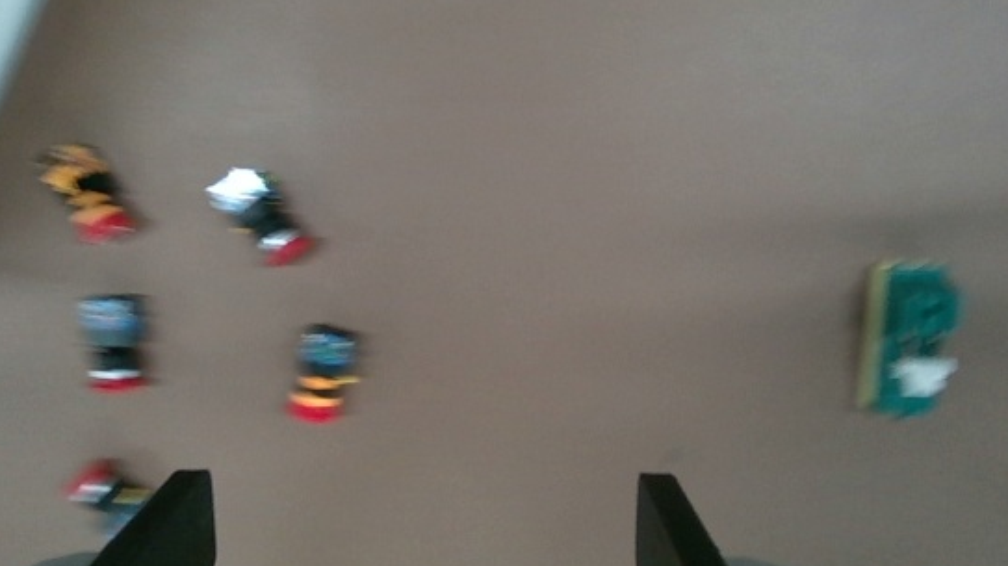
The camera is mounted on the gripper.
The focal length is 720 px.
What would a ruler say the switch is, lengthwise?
12.8 cm

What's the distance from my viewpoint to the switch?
56.1 cm

